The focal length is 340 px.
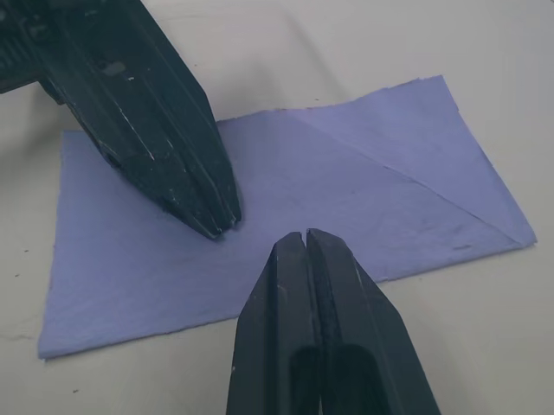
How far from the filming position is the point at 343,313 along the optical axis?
0.062m

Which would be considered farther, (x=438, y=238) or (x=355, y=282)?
(x=438, y=238)

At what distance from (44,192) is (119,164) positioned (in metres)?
0.040

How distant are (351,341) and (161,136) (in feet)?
0.240

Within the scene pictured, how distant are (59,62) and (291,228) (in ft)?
0.272

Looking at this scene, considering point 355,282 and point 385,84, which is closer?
point 355,282

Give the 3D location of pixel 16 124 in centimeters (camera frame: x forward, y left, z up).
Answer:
(13.1, 10.2, 3.1)

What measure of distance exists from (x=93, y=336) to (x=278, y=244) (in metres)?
0.056

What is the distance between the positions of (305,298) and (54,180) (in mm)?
99

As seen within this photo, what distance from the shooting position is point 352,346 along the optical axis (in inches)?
2.25

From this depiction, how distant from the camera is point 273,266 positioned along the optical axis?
0.075 metres

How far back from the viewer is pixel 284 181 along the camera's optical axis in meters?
0.116

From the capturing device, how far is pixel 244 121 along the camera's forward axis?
0.131m

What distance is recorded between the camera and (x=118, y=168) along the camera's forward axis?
0.311 feet

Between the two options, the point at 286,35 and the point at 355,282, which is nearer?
the point at 355,282

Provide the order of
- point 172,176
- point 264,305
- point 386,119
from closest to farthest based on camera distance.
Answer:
1. point 264,305
2. point 172,176
3. point 386,119

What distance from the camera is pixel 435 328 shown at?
93mm

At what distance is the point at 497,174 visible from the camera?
4.73 inches

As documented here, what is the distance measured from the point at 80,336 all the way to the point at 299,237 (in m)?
0.064

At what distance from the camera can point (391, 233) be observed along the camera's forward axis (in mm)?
106

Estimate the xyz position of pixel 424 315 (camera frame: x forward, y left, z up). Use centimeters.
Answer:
(9.5, -4.2, -3.1)

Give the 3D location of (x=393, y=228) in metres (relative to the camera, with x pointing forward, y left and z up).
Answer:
(0.107, -0.037, -0.008)

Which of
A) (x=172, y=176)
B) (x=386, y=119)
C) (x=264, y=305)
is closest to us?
(x=264, y=305)
